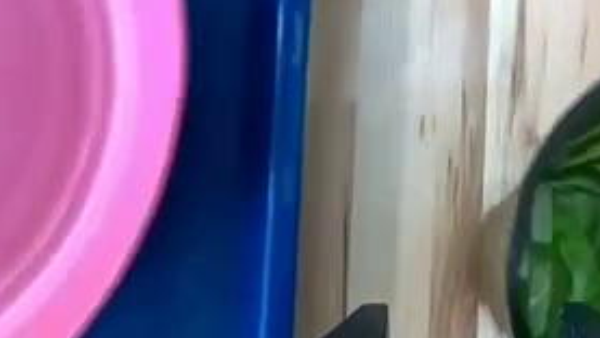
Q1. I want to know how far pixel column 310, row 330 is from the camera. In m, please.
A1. about 0.233 m

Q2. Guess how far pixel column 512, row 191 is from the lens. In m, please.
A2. about 0.233 m

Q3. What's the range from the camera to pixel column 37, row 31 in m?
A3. about 0.239 m

